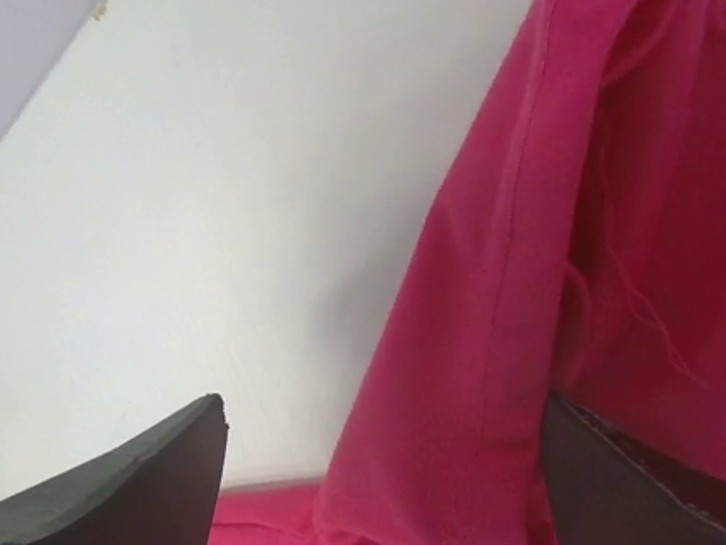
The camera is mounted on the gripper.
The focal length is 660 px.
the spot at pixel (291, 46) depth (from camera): 18.0 cm
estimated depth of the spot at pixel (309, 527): 20.0 cm
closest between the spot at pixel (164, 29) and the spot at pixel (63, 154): the spot at pixel (164, 29)
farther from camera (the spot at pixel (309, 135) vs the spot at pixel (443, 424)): the spot at pixel (309, 135)
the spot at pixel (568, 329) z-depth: 13.5 cm
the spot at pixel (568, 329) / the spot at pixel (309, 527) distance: 11.1 cm
